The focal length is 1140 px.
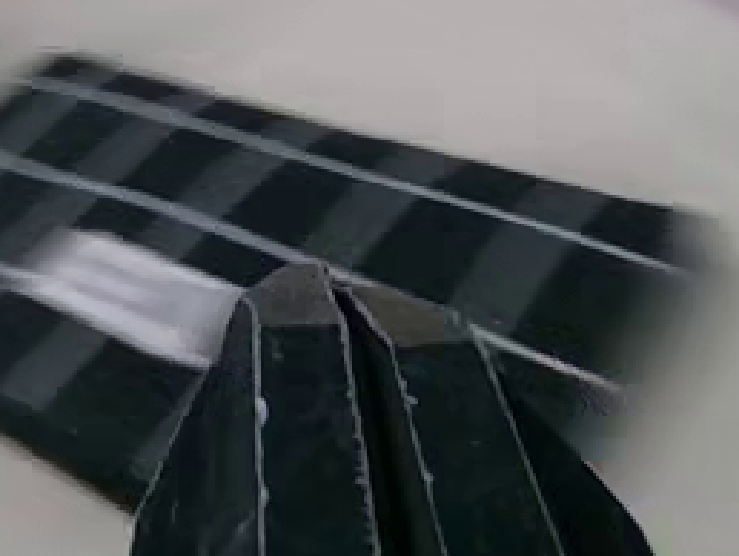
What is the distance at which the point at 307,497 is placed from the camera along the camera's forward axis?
2.57 inches

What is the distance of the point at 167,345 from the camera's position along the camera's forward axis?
0.898 feet

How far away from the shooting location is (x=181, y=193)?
313 millimetres

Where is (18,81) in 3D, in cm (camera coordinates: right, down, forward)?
(-11.9, -6.6, 36.8)

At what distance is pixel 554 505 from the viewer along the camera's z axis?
69 millimetres

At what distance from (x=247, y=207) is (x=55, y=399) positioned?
7.6 centimetres

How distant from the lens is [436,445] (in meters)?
0.070

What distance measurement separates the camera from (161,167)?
32.2 centimetres

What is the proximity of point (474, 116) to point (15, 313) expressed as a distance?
0.146m

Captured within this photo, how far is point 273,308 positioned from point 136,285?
0.713ft

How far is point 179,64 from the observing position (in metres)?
0.373

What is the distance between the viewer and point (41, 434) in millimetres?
260

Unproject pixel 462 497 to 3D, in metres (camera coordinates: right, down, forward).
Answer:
(0.005, 0.012, 0.067)

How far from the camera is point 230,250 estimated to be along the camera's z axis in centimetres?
29.5

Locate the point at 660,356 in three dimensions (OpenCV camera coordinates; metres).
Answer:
(0.065, 0.017, 0.265)
